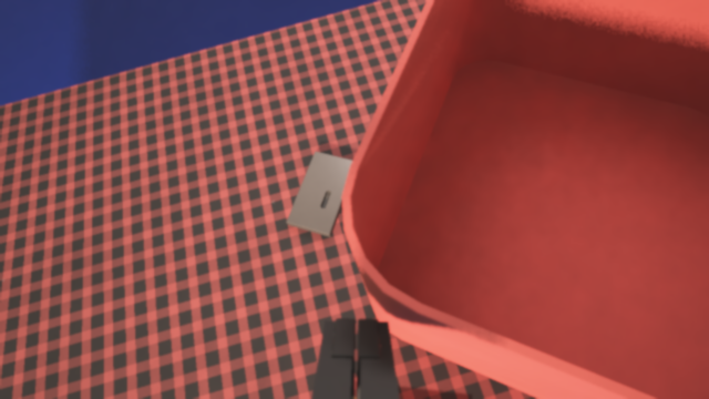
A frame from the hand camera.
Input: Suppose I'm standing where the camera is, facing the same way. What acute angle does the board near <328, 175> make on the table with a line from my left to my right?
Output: 72°
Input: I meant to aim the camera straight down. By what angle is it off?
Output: 23°
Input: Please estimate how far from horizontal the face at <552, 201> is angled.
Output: 0°
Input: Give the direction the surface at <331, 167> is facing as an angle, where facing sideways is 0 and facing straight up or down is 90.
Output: 90°
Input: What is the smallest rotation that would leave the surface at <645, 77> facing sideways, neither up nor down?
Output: 0°
